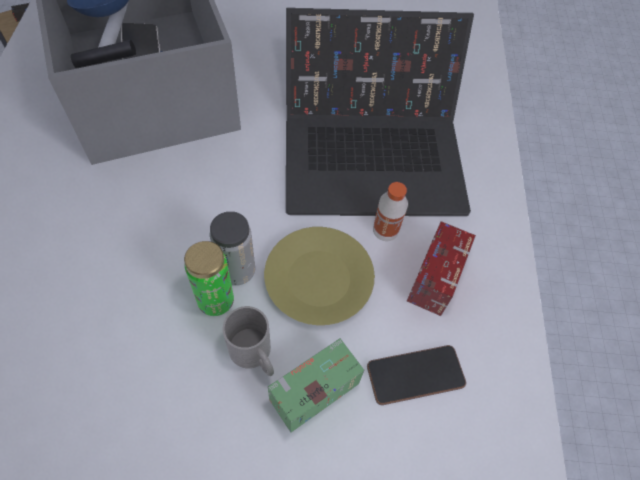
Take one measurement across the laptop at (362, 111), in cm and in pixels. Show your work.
Physical span ≈ 35.0 cm
Edge pixels: (286, 111), (454, 113)
Span in the image = sqrt((454 - 286)^2 + (113 - 111)^2) = 168 px
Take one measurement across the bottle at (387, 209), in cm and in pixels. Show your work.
Physical span ≈ 4.4 cm
Edge pixels: (378, 207), (403, 215)
Span in the image = sqrt((403 - 378)^2 + (215 - 207)^2) = 26 px
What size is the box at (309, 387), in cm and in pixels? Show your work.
Physical span ≈ 13.4 cm
Edge pixels: (277, 411), (353, 356)
Span in the image = sqrt((353 - 277)^2 + (411 - 356)^2) = 94 px
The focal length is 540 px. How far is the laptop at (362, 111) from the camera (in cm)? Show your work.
Distance from the camera = focal length * physical span / span in the image = 540 * 35.0 / 168 = 112.5 cm
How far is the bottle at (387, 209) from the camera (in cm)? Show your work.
Distance from the camera = focal length * physical span / span in the image = 540 * 4.4 / 26 = 91.4 cm
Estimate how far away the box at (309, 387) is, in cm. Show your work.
Distance from the camera = focal length * physical span / span in the image = 540 * 13.4 / 94 = 77.0 cm
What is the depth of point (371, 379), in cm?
85.8
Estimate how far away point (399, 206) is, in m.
0.914
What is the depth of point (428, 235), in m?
1.010
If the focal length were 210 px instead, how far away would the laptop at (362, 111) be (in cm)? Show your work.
Distance from the camera = focal length * physical span / span in the image = 210 * 35.0 / 168 = 43.8 cm
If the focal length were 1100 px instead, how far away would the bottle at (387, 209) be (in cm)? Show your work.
Distance from the camera = focal length * physical span / span in the image = 1100 * 4.4 / 26 = 186.2 cm
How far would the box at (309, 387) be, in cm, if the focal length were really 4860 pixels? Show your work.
Distance from the camera = focal length * physical span / span in the image = 4860 * 13.4 / 94 = 692.8 cm
